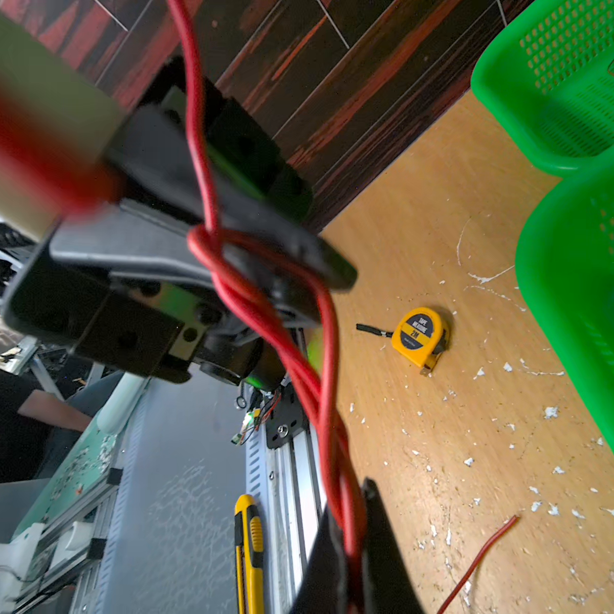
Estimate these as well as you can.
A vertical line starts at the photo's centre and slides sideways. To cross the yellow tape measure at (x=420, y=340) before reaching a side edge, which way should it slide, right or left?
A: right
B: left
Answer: A
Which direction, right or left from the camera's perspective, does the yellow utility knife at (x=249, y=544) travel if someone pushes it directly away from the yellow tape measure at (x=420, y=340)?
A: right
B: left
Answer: B
